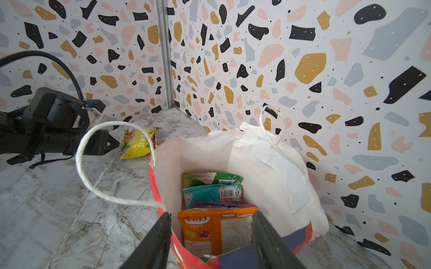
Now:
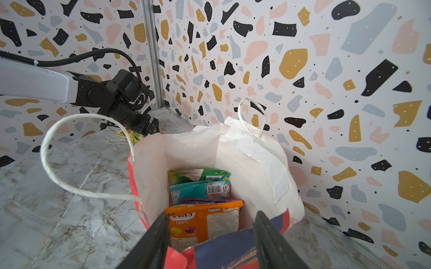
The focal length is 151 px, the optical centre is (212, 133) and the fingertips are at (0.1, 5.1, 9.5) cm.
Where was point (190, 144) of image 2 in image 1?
[204, 148]
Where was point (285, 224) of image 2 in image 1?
[308, 237]
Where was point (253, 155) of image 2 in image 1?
[268, 161]
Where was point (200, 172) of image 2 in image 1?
[212, 175]
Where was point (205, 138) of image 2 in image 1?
[219, 143]
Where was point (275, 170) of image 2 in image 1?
[293, 178]
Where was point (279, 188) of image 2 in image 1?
[298, 197]
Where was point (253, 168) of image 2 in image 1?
[268, 175]
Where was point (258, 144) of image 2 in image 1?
[276, 151]
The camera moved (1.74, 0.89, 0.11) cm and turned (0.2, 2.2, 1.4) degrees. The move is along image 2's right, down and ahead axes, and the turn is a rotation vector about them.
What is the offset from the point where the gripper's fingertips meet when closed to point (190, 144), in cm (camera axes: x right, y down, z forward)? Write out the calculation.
In image 1: (204, 148)
Lens distortion: small
With the camera's turn undone = (204, 148) rotated by (-0.2, -2.2, -1.4) degrees = (199, 149)
Shift in x = 199 - 190 = 9 px, too small to triangulate
Depth ≈ 29.1 cm
Right of the camera ≈ -4.2 cm
Down from the camera ≈ 1.8 cm
Offset = (right, down, depth) - fingertips = (-4.2, 1.8, 29.1) - (0.1, 5.1, 9.5) = (-4.3, -3.3, 19.6) cm
If I closed now, would that point be between the fingertips? no
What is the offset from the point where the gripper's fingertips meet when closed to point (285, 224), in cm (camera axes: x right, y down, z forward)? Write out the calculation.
In image 1: (308, 237)
Lens distortion: small
With the camera's turn undone = (308, 237) rotated by (-0.2, -2.2, -1.4) degrees = (303, 233)
Shift in x = 303 - 285 = 18 px
Pixels from centre = 303 - 212 = 91 px
Depth = (focal length · move right - pixels from centre · move ahead) / shift = (151 · 1.74 - 91 · 0.11) / 18 = (262.74 - 10.01) / 18 = 252.73 / 18 = 14.0 cm
Right of the camera ≈ 6.9 cm
Down from the camera ≈ 7.9 cm
Offset = (right, down, depth) - fingertips = (6.9, 7.9, 14.0) - (0.1, 5.1, 9.5) = (6.8, 2.8, 4.5) cm
If I closed now, would that point be between the fingertips? no
